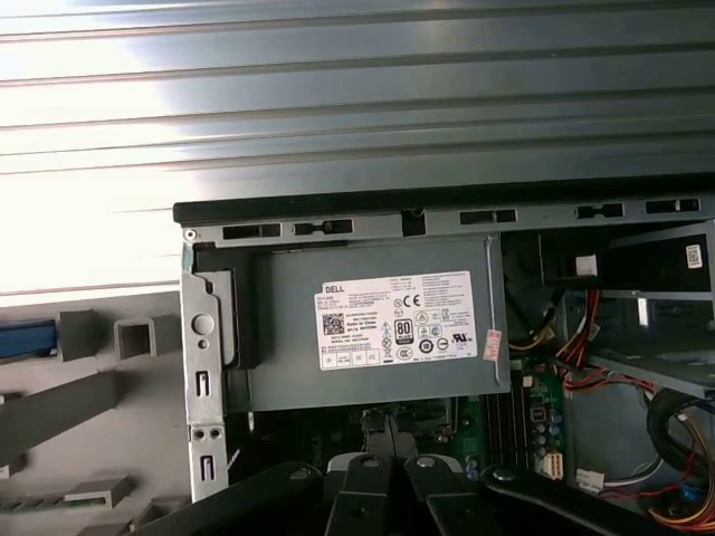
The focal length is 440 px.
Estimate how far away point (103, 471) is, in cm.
35.8
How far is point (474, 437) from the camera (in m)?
0.356
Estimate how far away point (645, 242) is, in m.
0.273
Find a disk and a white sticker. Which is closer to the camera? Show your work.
Disk: at (26, 336), depth ≈ 29.6 cm
White sticker: at (409, 323), depth ≈ 21.7 cm
Comparison: 21.7 < 29.6
Closer: white sticker
